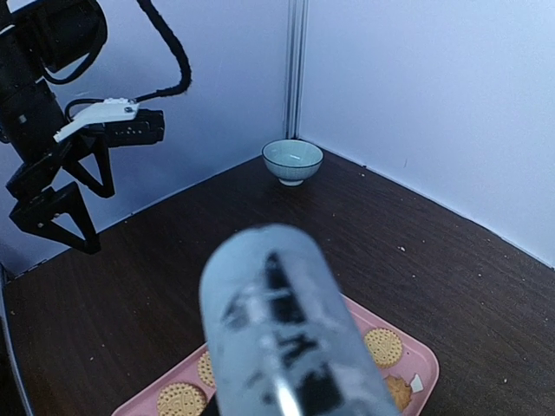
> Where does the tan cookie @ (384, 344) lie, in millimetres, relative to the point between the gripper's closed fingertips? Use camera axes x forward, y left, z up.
(196, -112, -99)
